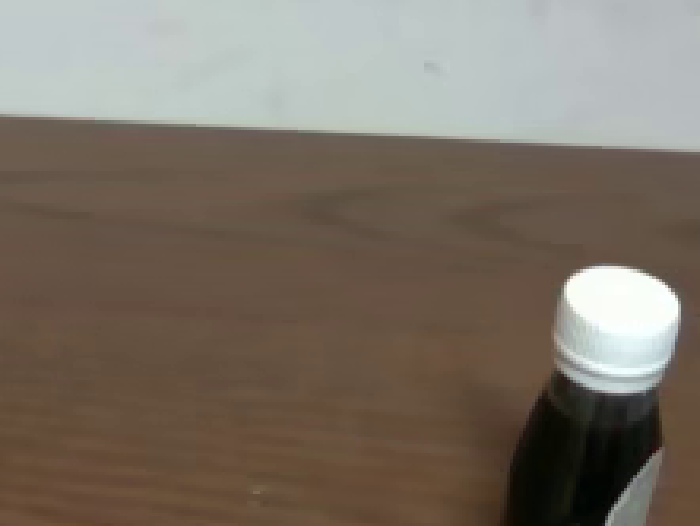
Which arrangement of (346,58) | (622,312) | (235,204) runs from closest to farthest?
1. (622,312)
2. (235,204)
3. (346,58)

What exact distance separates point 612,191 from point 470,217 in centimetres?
8.8

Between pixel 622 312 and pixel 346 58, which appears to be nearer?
pixel 622 312

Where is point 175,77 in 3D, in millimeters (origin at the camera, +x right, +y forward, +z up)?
(-102, 598, 108)

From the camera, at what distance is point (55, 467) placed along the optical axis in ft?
1.18

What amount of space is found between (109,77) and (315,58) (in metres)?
0.12

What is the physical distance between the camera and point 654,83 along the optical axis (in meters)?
0.58

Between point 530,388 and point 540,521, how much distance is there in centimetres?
13.5

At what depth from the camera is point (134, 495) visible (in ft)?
1.15

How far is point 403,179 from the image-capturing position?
22.47 inches

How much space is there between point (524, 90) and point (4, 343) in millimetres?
321

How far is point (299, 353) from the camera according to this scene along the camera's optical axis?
427 millimetres

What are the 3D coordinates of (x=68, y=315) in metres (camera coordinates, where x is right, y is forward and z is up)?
(-0.123, 0.444, -0.023)

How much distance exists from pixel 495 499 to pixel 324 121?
12.02 inches

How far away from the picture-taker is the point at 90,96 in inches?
23.93

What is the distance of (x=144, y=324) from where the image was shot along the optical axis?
1.440 feet

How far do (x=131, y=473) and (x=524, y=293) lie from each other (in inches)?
7.98

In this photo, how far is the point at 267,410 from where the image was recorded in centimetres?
39.3

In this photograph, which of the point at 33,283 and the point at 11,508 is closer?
the point at 11,508

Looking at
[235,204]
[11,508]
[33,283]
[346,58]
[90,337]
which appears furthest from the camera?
[346,58]

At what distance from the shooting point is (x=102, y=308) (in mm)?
450

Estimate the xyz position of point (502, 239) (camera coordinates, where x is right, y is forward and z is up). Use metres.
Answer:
(0.075, 0.517, 0.012)

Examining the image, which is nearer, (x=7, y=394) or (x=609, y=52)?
(x=7, y=394)
